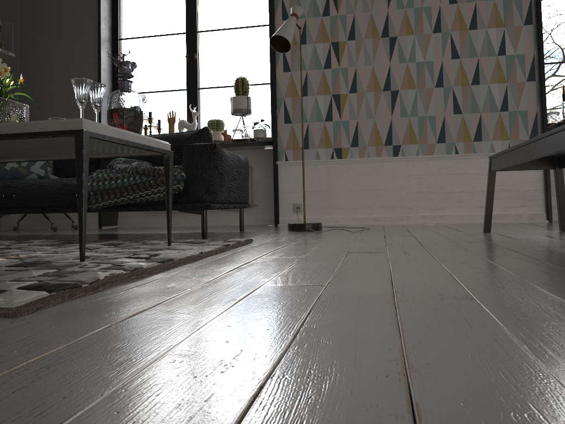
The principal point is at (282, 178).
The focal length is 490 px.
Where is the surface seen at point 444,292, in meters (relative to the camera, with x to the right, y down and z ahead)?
(0.35, 0.25, 1.05)

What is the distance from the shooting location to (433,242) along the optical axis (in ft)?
7.67

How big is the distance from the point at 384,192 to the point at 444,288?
3.28 meters

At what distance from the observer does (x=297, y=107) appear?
4532 millimetres

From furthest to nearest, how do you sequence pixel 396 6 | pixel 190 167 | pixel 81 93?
pixel 396 6, pixel 190 167, pixel 81 93

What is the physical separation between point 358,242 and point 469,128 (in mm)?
2308

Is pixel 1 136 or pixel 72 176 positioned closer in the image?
pixel 1 136

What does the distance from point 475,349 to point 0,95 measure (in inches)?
88.6

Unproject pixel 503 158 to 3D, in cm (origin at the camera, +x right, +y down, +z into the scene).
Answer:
(117, -11, 259)

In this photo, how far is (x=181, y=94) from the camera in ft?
125

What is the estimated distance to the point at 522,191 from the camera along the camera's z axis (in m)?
4.12

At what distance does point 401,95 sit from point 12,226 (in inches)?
159

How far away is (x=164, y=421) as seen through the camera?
1.48ft

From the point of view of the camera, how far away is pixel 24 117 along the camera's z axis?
2.22 m

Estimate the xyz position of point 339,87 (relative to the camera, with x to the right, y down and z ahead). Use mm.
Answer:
(522, -833, 4463)

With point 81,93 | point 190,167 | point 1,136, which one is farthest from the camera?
point 190,167

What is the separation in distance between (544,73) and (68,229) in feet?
14.8

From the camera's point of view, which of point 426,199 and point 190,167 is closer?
point 190,167

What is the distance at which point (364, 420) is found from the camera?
0.45 meters

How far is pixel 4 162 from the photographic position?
252 cm

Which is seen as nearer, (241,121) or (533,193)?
(533,193)

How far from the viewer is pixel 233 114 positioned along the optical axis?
4627 millimetres

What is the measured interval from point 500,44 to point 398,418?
172 inches
